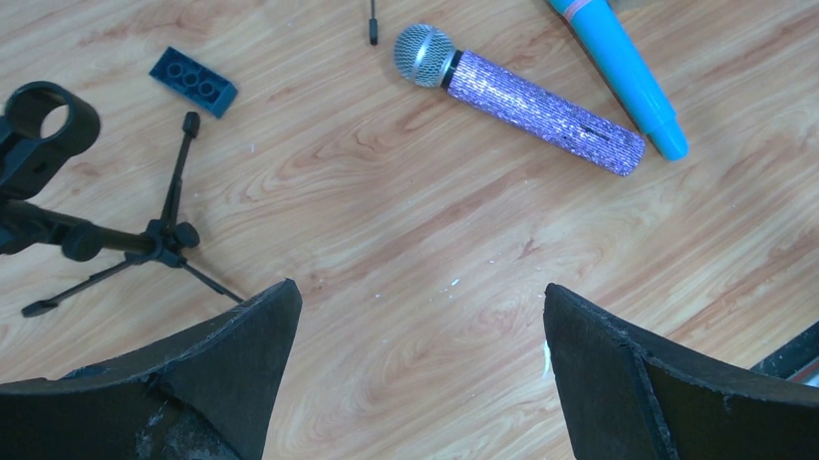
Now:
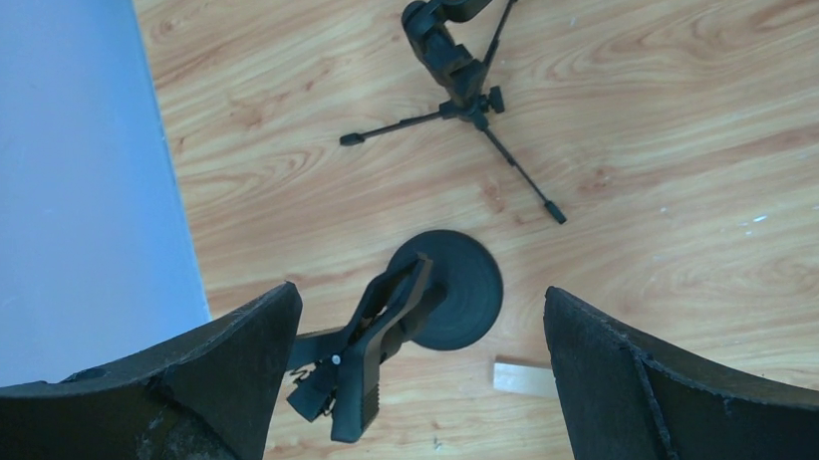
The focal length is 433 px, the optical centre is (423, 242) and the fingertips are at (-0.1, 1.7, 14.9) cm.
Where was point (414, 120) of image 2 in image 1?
[106, 273]
